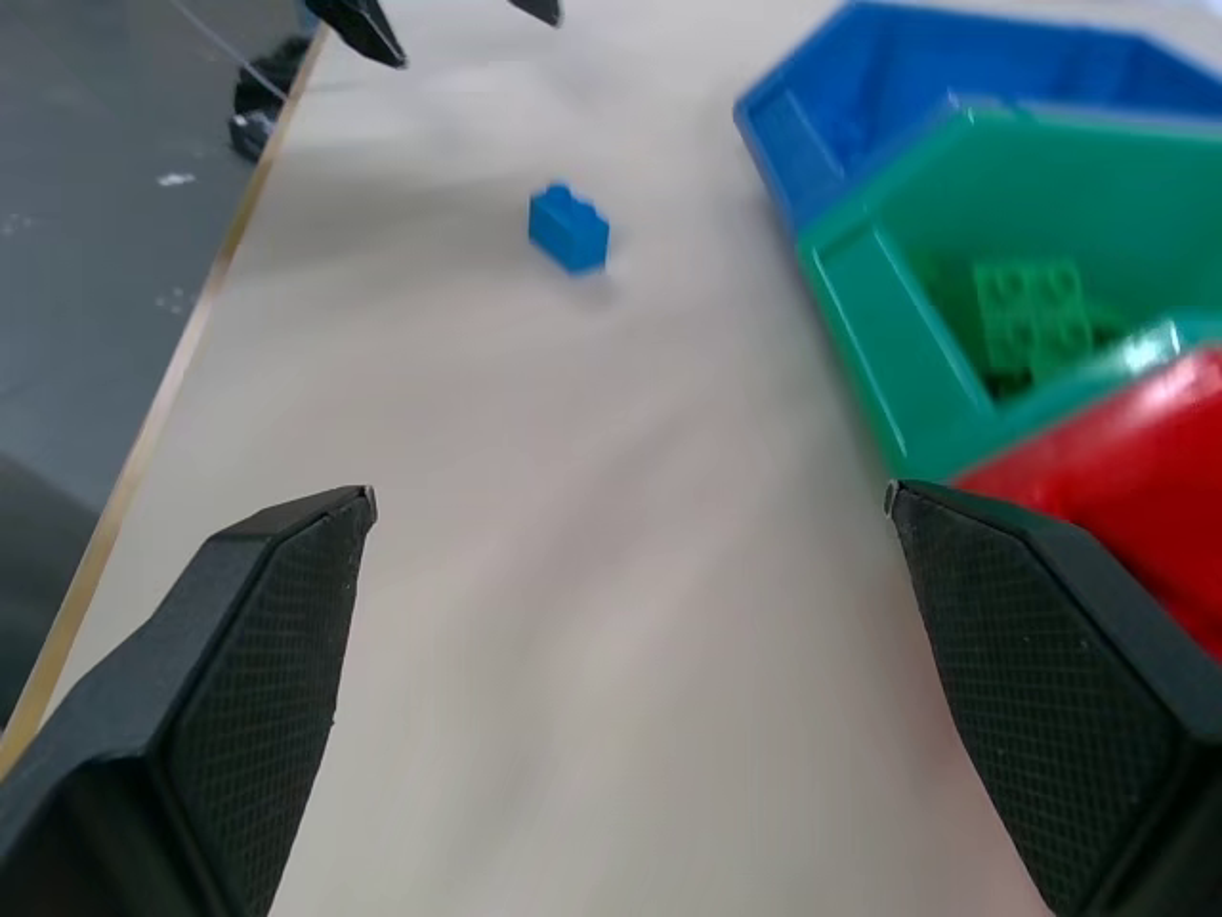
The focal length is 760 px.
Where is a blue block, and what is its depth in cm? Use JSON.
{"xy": [569, 230], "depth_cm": 26.7}
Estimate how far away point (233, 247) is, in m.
0.263
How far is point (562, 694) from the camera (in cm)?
16.4
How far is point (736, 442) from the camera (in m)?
0.225
